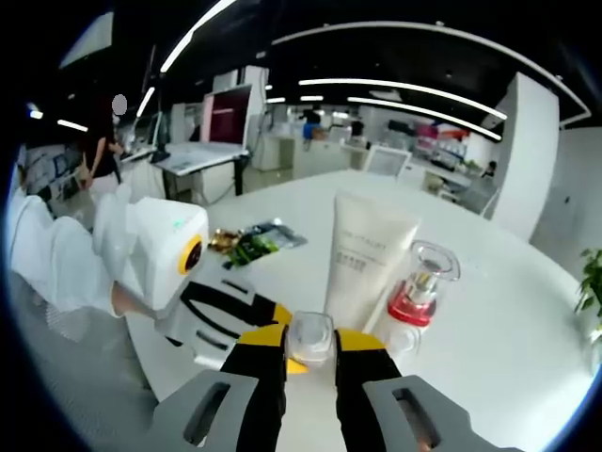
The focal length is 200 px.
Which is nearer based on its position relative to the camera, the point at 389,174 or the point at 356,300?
the point at 356,300

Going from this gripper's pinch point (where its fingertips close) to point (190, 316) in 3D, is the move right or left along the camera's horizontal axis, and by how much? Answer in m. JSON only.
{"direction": "left", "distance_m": 0.103}

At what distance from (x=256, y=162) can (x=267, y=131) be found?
633 mm

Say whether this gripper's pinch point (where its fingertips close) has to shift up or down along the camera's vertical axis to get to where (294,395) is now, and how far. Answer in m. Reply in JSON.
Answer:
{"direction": "down", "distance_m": 0.113}

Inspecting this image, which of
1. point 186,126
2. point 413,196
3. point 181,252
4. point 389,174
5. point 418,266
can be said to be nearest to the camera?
point 181,252

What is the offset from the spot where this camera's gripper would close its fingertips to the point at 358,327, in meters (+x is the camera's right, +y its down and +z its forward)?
(0.031, 0.029, 0.039)

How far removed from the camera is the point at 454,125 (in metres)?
2.970

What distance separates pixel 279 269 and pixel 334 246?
0.667ft

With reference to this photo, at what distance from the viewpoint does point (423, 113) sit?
314.2cm

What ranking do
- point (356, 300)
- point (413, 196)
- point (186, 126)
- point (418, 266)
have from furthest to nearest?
point (186, 126)
point (413, 196)
point (356, 300)
point (418, 266)

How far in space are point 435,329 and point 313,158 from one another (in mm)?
2857

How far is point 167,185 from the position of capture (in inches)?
51.16

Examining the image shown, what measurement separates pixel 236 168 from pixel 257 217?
16.54 inches

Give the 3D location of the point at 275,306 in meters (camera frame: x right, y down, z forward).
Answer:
(-0.036, 0.067, 0.177)

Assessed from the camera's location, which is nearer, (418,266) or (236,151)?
(418,266)

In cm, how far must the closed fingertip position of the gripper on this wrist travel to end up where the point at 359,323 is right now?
5.3

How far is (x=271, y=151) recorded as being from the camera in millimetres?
3303

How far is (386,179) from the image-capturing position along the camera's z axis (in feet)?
3.386

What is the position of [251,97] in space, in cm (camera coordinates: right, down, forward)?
(-19.6, -44.1, 50.4)

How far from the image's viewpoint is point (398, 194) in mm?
803

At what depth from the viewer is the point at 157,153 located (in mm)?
557

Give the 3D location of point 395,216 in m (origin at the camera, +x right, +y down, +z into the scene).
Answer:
(0.052, -0.012, 0.117)

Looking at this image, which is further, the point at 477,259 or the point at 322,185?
the point at 322,185

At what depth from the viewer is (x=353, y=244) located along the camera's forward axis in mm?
139

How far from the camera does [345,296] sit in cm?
15.7

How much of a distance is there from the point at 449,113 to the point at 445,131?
447 mm

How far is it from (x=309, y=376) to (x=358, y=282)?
13.2cm
